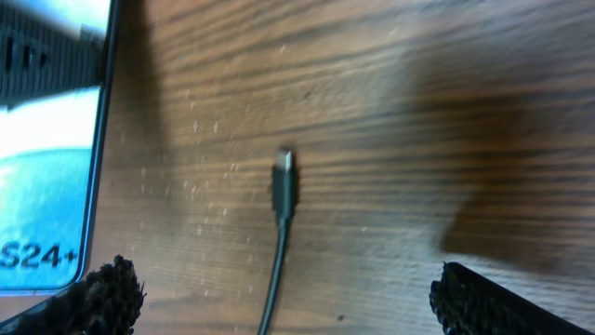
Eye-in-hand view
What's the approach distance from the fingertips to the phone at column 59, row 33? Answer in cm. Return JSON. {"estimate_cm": 6.0}
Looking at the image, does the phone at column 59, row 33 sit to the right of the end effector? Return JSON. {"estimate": false}
